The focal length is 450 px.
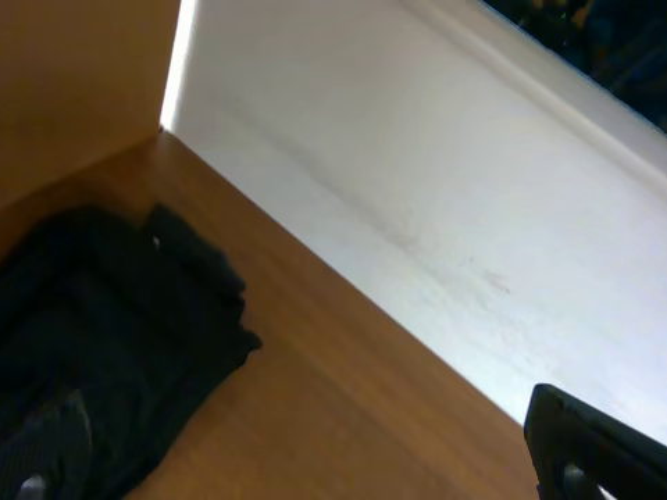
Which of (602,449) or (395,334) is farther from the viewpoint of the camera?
(395,334)

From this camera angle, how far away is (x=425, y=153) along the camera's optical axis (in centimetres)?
52.6

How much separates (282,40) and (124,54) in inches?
7.84

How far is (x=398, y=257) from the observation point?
0.626m

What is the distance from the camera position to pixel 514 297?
0.568 meters

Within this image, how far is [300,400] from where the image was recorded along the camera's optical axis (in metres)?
0.557

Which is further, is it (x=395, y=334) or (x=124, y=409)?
(x=395, y=334)

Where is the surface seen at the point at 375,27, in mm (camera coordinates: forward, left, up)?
(479, -44, 236)

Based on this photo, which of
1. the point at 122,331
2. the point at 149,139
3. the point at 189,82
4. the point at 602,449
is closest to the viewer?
the point at 602,449

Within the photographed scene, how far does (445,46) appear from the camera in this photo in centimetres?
45.5

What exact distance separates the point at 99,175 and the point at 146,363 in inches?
12.67

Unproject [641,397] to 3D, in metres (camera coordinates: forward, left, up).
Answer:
(0.555, -0.368, -0.178)

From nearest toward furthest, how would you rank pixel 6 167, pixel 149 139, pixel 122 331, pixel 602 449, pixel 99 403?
pixel 602 449 < pixel 99 403 < pixel 122 331 < pixel 6 167 < pixel 149 139

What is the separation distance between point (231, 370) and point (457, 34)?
0.416m

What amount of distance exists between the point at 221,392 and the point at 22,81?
39.9 cm

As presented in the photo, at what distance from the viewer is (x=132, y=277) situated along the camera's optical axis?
0.468m

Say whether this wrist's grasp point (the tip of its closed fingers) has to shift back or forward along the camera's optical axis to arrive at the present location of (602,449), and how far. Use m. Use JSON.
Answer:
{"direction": "back", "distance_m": 0.021}

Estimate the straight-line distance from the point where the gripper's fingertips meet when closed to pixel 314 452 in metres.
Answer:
0.477

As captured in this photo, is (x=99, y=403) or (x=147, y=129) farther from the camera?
(x=147, y=129)

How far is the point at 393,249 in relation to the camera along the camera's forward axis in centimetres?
62.3

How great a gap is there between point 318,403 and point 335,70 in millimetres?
404

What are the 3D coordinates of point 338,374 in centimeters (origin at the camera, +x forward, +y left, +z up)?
(60.0, -0.6, -16.5)

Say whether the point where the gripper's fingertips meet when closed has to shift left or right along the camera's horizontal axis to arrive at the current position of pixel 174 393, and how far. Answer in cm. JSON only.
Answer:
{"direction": "left", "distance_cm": 15.6}

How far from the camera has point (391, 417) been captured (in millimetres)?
596

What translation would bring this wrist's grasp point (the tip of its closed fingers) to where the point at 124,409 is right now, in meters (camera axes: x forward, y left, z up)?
(0.314, 0.189, -0.114)

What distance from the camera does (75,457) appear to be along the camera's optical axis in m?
0.086

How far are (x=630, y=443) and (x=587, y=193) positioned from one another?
1.481 feet
